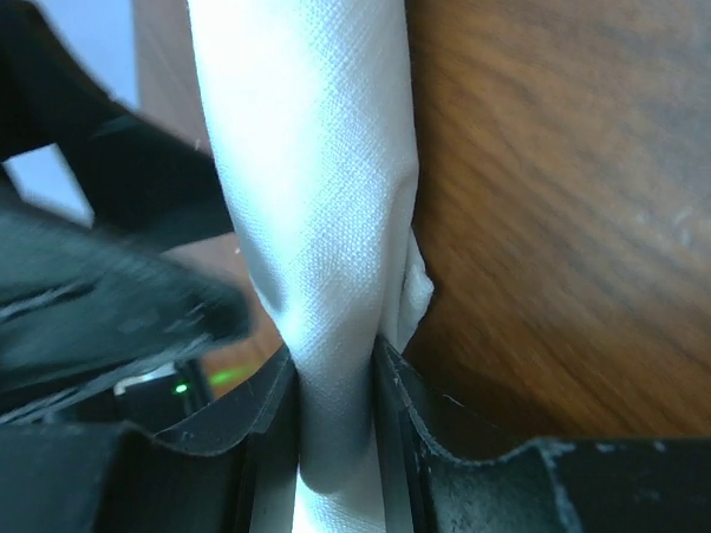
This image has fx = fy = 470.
In this image, the depth of the cloth near <305, 85> is roughly 3.9 inches.
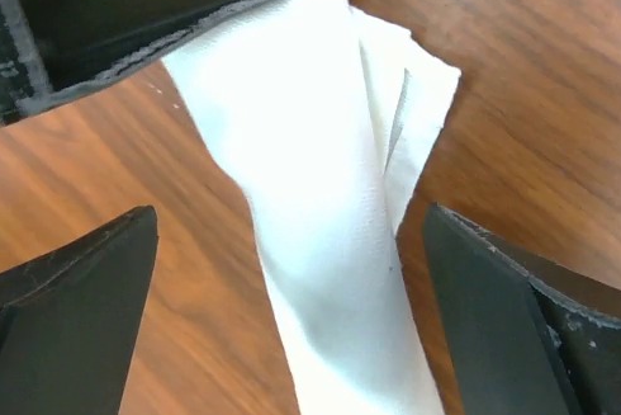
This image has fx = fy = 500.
In this image, the depth of the cloth near <317, 104> is roughly 5.7 inches.
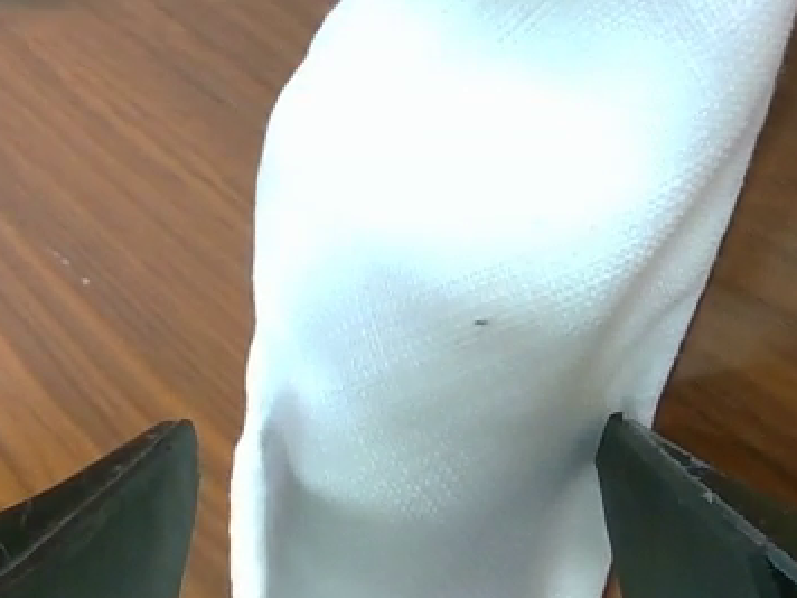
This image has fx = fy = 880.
In this image, the depth of the off-white cloth napkin near <513, 128> is roughly 4.5 inches.
